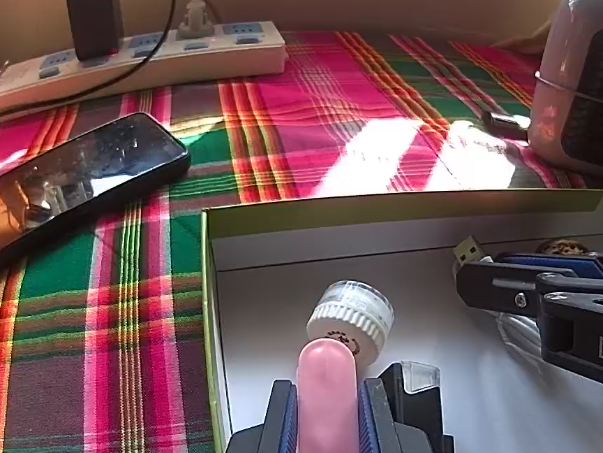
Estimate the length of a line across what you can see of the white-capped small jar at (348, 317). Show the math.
Physical size ≈ 2.6 cm
Edges: (317, 300), (386, 339)
Apparent size = √((386 - 317)² + (339 - 300)²) = 79 px
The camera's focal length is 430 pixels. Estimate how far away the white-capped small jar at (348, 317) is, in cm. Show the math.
Depth = focal length × physical size / apparent size = 430 × 2.6 / 79 = 14.2 cm
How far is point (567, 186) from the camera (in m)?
0.256
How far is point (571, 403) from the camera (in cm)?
15.3
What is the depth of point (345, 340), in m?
0.140
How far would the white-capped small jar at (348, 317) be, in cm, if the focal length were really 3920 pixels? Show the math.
Depth = focal length × physical size / apparent size = 3920 × 2.6 / 79 = 129.0 cm
